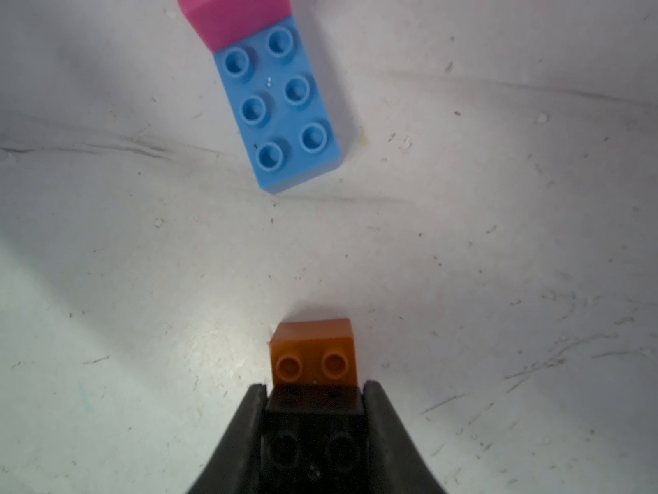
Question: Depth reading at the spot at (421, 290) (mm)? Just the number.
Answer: 120

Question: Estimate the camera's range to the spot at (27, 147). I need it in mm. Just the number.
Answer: 116

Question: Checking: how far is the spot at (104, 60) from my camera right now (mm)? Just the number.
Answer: 114

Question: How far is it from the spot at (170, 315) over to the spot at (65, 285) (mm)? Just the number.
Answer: 52

